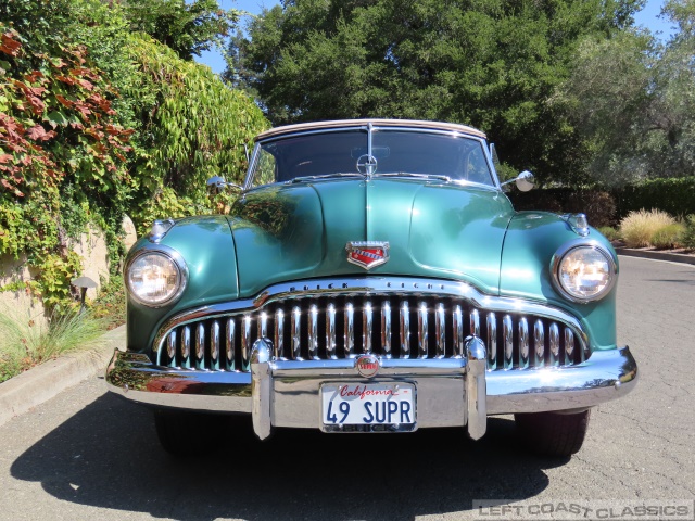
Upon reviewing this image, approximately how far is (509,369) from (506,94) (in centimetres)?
2526

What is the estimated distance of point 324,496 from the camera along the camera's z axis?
10.3 feet

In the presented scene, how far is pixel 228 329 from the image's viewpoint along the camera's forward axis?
9.74 ft

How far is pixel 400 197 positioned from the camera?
3.28 metres

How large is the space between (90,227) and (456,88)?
2137 cm

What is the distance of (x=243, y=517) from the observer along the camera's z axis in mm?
2941

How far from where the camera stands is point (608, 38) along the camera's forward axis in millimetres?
29719

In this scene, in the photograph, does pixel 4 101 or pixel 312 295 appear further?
pixel 4 101

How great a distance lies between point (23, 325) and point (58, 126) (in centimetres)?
167

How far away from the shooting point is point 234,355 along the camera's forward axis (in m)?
2.94

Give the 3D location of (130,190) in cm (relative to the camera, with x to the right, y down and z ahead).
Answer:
(-219, -71, 759)

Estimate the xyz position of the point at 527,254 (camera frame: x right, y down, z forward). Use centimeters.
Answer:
(75, -3, 314)

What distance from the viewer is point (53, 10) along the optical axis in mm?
5879

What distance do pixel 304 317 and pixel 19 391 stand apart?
2.42 meters

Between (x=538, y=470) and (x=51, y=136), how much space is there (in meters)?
4.20

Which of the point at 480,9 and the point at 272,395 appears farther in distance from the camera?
the point at 480,9

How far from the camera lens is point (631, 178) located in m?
24.4

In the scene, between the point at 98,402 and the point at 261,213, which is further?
the point at 98,402

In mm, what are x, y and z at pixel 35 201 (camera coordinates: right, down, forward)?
(-2356, -447, 5656)

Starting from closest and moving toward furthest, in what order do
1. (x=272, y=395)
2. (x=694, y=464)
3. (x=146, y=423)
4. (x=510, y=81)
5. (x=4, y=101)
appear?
(x=272, y=395) < (x=694, y=464) < (x=146, y=423) < (x=4, y=101) < (x=510, y=81)

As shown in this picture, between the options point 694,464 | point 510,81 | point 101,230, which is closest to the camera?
point 694,464

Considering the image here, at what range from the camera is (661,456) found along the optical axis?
3506 mm

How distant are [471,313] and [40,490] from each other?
2.00 meters
